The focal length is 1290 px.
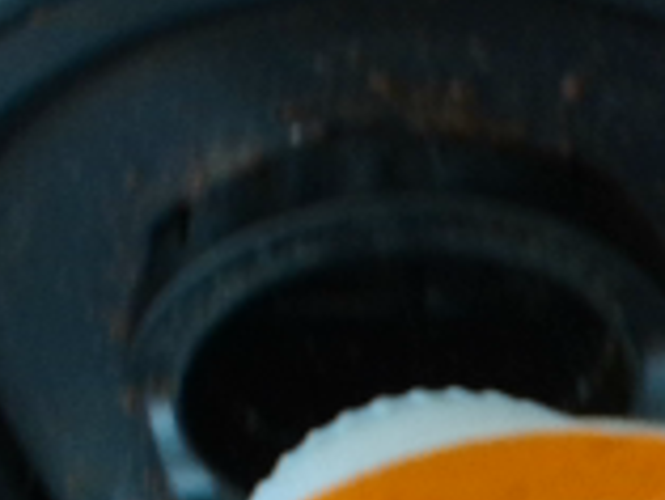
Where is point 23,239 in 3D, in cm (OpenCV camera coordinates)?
(-3.0, -0.1, 13.0)

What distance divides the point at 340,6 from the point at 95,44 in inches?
0.79

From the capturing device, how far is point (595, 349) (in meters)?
0.139

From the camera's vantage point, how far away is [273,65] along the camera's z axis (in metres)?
0.114

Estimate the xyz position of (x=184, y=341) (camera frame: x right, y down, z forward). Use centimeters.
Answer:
(-1.5, 0.9, 12.8)

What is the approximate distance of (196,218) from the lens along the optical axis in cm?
12.4

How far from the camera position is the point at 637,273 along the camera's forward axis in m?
0.122

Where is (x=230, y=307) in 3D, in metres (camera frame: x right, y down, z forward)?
(-0.010, 0.006, 0.125)

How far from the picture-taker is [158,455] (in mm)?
146

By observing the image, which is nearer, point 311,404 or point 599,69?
point 599,69

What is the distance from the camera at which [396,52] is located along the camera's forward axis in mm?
114

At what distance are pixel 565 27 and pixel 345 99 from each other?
0.021m

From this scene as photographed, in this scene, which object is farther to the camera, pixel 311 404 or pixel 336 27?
pixel 311 404

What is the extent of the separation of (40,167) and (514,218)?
0.144 ft

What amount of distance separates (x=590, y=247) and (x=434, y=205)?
0.61 inches

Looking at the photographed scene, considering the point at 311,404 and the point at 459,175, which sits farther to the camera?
the point at 311,404

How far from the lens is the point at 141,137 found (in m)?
0.120

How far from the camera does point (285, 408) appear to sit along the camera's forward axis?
151 millimetres

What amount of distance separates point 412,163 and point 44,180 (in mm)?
35

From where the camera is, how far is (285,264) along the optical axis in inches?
4.72

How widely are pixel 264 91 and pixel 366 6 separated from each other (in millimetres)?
13
